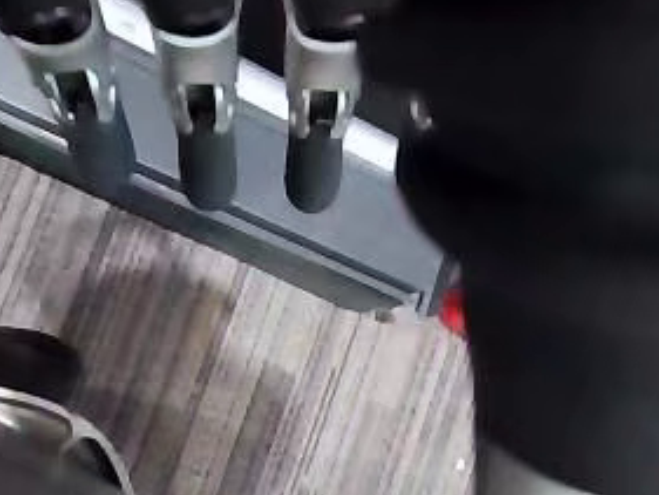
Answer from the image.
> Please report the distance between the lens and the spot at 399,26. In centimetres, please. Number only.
6.6
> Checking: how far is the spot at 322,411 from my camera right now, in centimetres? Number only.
61.2
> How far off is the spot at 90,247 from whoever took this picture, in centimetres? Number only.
57.3
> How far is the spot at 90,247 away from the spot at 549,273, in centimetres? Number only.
55.3
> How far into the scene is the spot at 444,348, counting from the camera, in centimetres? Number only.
65.6
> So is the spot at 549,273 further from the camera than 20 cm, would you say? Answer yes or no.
No
